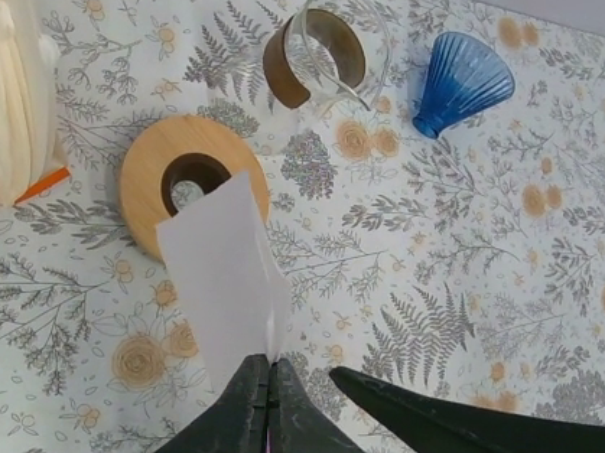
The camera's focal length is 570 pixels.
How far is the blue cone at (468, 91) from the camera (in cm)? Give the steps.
Actual size ≈ 7.7 cm
Endpoints: (426, 80), (501, 101)
Apparent size = √((501 − 426)² + (101 − 80)²) = 78 px
Depth = focal length × actual size / apparent size = 570 × 7.7 / 78 = 56.3 cm
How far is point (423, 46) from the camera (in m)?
0.596
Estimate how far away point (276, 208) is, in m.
0.490
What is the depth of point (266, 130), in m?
0.492
